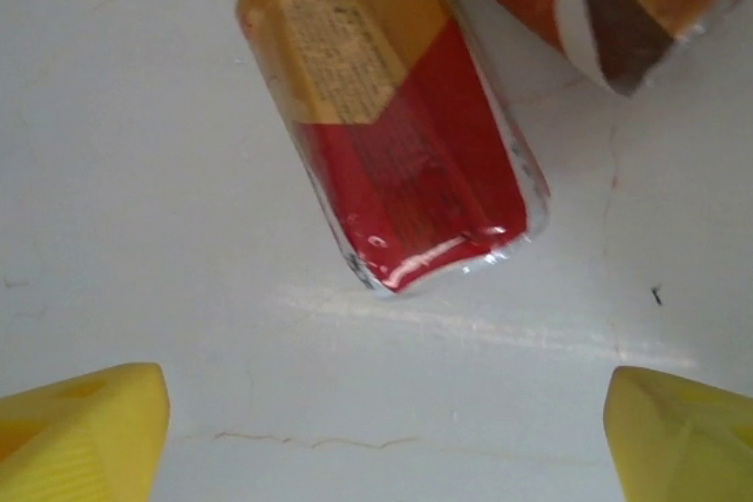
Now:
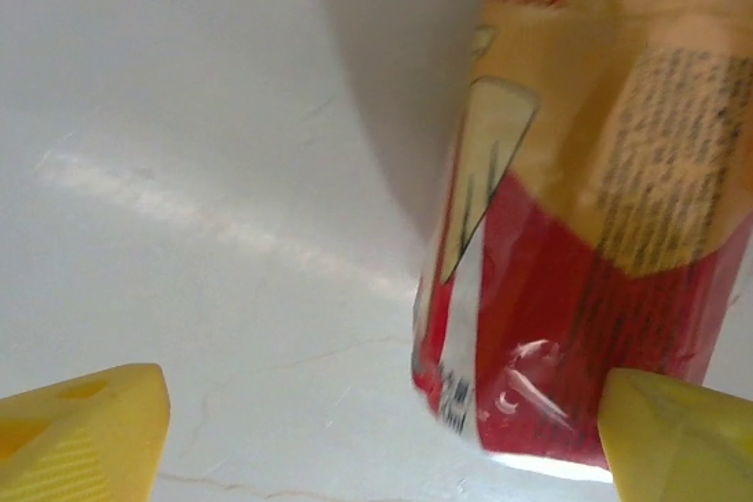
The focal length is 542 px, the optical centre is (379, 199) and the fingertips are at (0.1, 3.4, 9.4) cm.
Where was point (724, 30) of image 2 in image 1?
out of view
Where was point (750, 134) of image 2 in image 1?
[370, 5]
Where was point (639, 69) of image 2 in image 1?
[286, 23]
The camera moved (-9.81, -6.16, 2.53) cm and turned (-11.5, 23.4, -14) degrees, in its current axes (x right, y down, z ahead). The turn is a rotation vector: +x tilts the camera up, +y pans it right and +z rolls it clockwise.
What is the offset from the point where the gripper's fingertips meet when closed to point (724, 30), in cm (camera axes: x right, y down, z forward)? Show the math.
Match in image 1: out of view, so can't triangulate
Depth ≈ 7.7 cm
Right of the camera = (x − centre x) × depth / focal length = (724 − 379) × 7.7 / 542 = 4.9 cm
Down from the camera = (y − centre y) × depth / focal length = (30 − 199) × 7.7 / 542 = -2.4 cm
From the fingertips = (right, down, depth) − fingertips = (4.9, -2.4, 7.7) − (0.1, 3.4, 9.4) = (4.8, -5.8, -1.7) cm
Between the fingers? no
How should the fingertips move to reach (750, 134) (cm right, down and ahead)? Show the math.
Match in image 1: (370, 5)
Lens distortion: small
Without the rotation = (370, 5) rotated by (11.5, -23.4, 14) degrees = (196, -178)
Parallax in x = 196 − 750 = -554 px
Pixels from centre = 196 − 379 = -183 px
Depth = (focal length × move right − pixels from centre × move ahead) / parallax = (542 × (-9.81) − (-183) × 2.53) / (-554) = (-5317.02 − (-462.99)) / (-554) = -4854.03 / (-554) = 8.8 cm
Right of the camera = (x − centre x) × depth / focal length = (750 − 379) × 8.8 / 542 = 6.0 cm
Down from the camera = (y − centre y) × depth / focal length = (134 − 199) × 8.8 / 542 = -1.1 cm
From the fingertips = (right, down, depth) − fingertips = (6.0, -1.1, 8.8) − (0.1, 3.4, 9.4) = (5.9, -4.5, -0.6) cm
Between the fingers? no
